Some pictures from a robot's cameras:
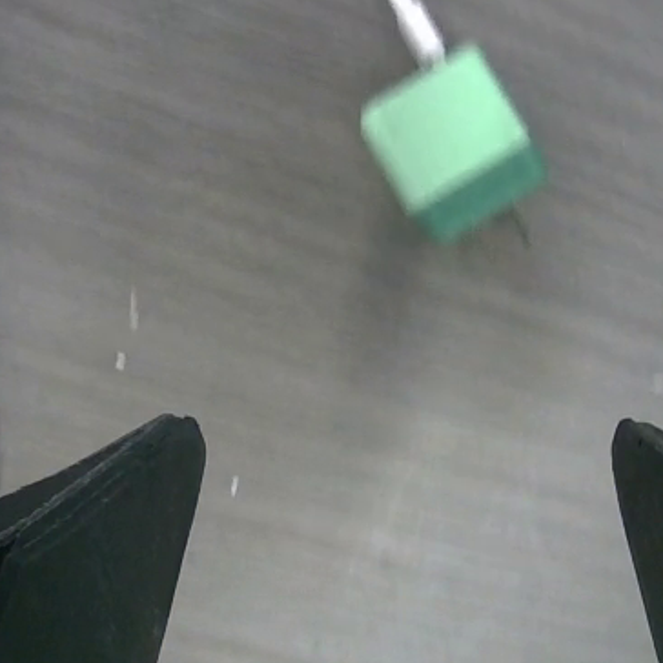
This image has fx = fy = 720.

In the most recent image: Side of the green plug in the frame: right.
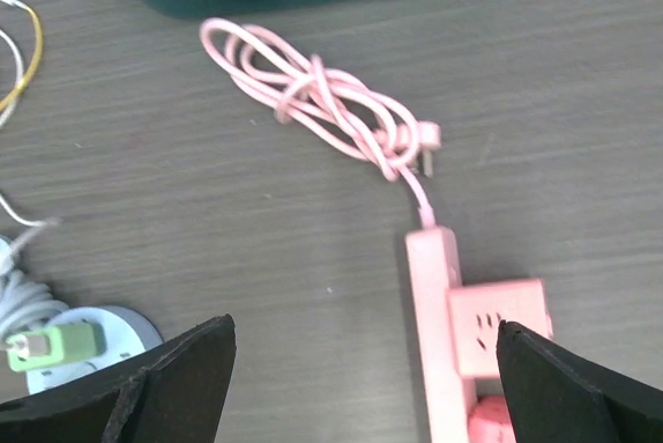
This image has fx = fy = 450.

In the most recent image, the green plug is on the left.
